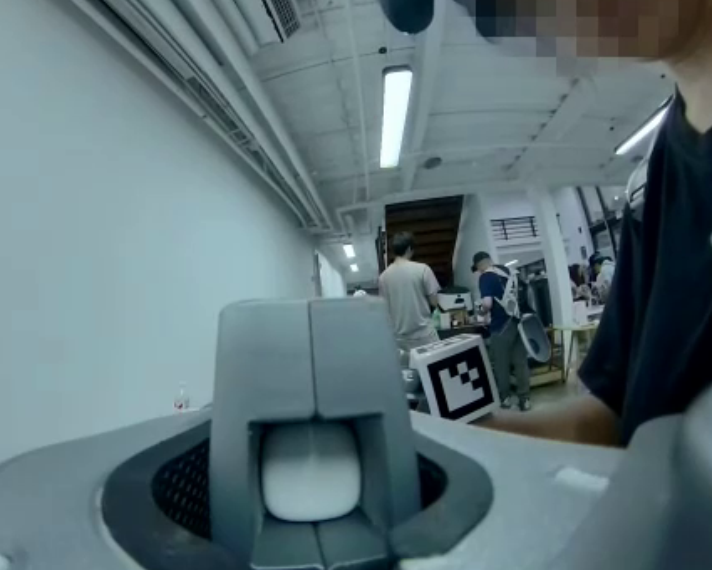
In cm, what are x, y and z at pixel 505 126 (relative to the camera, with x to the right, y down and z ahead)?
(173.8, -171.9, 246.2)

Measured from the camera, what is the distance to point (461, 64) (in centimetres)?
162.5

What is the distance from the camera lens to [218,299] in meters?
1.498

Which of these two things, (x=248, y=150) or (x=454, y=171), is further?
(x=454, y=171)

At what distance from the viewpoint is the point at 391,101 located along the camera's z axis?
1.570 m

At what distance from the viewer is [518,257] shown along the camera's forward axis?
390.4 centimetres

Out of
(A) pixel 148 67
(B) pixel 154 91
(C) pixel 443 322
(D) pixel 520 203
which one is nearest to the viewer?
(A) pixel 148 67

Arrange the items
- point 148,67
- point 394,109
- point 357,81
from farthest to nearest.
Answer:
point 394,109 > point 357,81 > point 148,67

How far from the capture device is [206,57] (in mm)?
905

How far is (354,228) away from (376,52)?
9.447 feet

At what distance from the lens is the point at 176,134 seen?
115.2 centimetres

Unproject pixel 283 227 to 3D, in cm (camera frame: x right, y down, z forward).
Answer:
(-90.3, -74.6, 307.9)

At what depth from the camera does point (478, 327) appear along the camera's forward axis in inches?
107.62

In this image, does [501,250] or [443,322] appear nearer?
[443,322]

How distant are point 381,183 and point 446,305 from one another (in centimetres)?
216.2

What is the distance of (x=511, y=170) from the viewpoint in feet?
11.175

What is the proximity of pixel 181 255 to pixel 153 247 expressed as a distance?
0.211m

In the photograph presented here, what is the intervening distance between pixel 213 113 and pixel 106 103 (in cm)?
90.6

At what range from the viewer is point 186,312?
1172 mm

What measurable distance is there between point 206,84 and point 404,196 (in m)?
2.813

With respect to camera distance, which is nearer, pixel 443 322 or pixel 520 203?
pixel 443 322

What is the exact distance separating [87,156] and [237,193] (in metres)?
1.357

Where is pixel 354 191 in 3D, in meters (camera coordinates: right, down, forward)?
(0.004, -1.293, 3.425)
